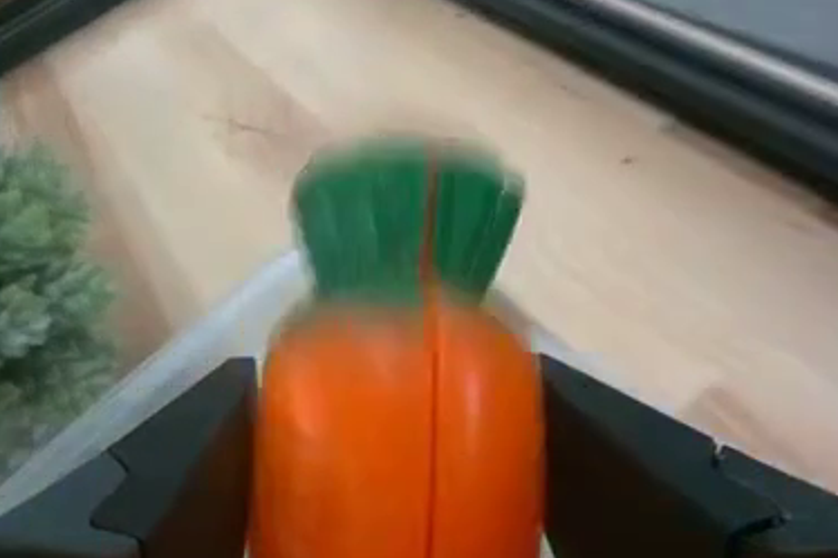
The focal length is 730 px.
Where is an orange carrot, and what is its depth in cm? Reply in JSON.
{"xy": [399, 456], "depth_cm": 7.8}
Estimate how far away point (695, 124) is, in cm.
26.3
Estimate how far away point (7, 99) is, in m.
0.460
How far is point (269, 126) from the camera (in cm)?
35.1
